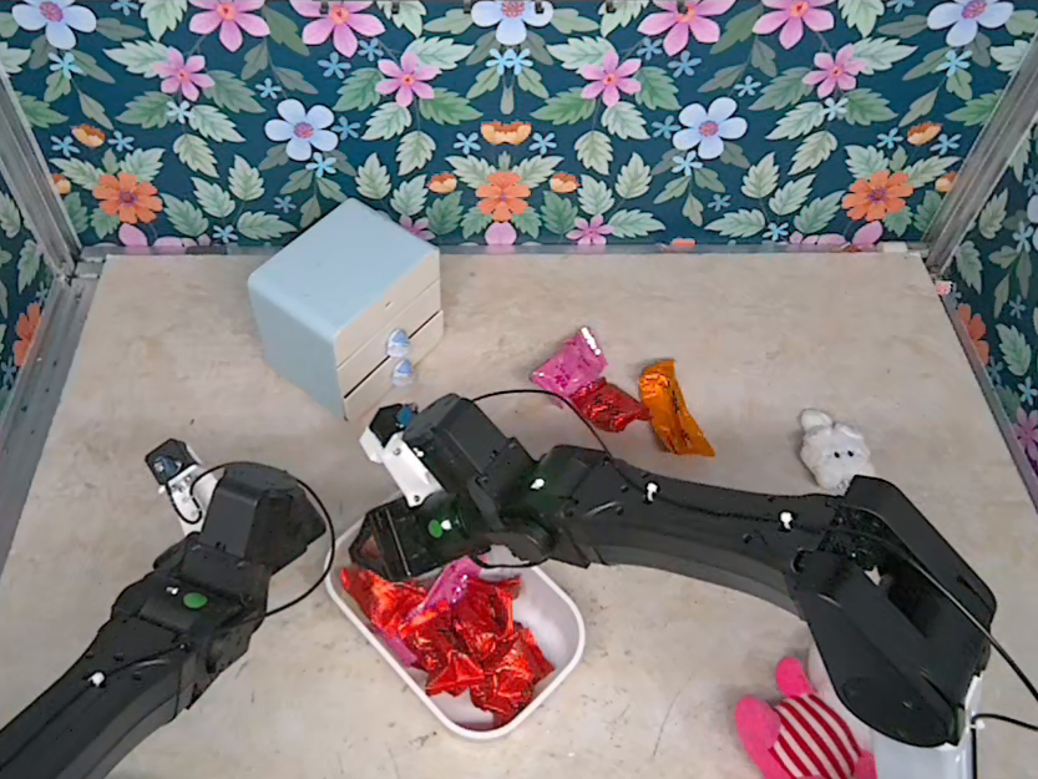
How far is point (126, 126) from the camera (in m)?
1.105
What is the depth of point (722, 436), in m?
1.035
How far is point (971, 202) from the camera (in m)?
1.174
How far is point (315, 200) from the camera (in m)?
1.202
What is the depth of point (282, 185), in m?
1.191
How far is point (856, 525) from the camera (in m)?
0.532
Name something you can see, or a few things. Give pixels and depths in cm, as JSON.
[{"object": "pale blue mini drawer cabinet", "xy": [353, 302], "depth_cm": 96.9}]
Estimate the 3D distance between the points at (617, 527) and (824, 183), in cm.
75.4
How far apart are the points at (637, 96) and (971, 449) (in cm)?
55.7
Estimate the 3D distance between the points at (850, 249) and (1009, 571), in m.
0.477
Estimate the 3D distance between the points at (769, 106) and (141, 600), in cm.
88.4
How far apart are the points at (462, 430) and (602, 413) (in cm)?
37.8
